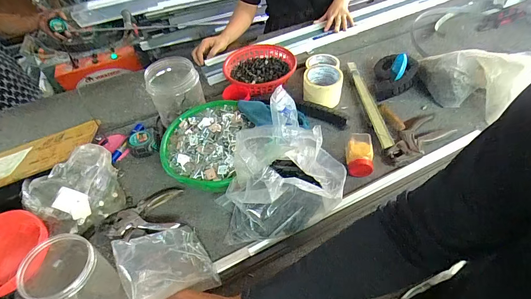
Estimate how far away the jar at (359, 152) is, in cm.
63.1
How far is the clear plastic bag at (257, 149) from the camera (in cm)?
50.1
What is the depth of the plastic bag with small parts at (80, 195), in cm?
58.9
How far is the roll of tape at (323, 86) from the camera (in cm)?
76.4
